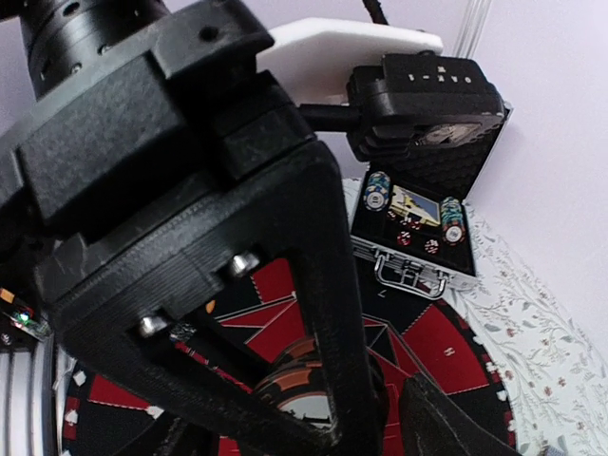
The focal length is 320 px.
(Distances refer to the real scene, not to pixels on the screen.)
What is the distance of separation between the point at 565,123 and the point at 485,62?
21.1cm

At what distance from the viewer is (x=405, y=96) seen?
3.11 inches

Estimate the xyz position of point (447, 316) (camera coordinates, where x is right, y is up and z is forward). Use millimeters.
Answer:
(189, -120, 391)

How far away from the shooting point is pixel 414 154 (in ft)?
1.80

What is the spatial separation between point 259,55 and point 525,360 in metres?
0.48

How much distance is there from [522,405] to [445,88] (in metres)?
0.41

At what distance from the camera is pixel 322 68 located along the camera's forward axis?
0.278ft

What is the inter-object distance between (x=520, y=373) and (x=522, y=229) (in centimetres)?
29.4

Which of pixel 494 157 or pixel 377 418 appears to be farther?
pixel 494 157

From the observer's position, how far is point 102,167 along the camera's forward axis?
40 mm

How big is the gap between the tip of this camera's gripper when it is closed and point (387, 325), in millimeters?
297

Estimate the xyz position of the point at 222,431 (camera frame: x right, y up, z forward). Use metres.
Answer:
(-0.019, -0.047, 0.062)

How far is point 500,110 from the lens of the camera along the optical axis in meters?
0.09

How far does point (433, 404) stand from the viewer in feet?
0.23

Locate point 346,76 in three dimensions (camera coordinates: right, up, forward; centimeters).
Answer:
(1.2, 4.6, 9.1)

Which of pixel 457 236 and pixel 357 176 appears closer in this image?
pixel 457 236

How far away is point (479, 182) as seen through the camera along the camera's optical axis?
1.977 ft

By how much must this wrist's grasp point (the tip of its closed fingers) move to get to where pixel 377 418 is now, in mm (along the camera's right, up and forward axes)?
(17, 2, -21)

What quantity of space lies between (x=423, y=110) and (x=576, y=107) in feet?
1.76

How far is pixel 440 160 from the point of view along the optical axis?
539 millimetres

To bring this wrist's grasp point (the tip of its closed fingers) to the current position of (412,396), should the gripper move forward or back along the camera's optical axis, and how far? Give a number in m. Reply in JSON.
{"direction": "back", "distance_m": 0.018}

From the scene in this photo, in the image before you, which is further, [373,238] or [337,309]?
[373,238]

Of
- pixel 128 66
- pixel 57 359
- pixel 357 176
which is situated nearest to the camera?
pixel 128 66

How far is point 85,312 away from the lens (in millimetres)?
48

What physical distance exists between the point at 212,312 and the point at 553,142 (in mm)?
591

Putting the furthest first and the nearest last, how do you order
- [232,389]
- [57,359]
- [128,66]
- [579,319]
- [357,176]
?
[357,176] → [579,319] → [57,359] → [232,389] → [128,66]

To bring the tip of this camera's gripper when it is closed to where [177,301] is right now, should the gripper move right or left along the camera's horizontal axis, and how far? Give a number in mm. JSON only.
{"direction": "left", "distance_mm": 25}
